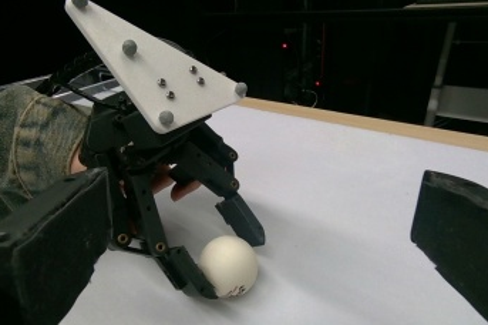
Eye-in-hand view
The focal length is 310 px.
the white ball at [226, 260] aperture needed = 34 mm.
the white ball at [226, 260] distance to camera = 197 mm.
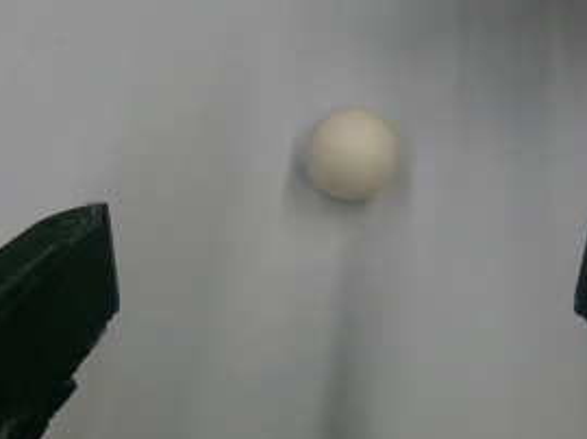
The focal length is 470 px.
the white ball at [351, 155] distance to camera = 191 mm.
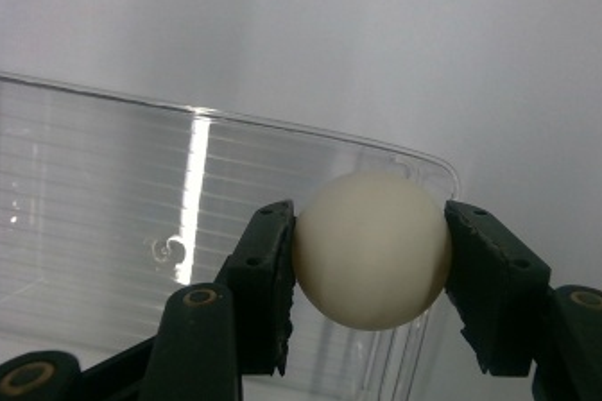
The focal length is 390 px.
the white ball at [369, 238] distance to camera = 78 mm.
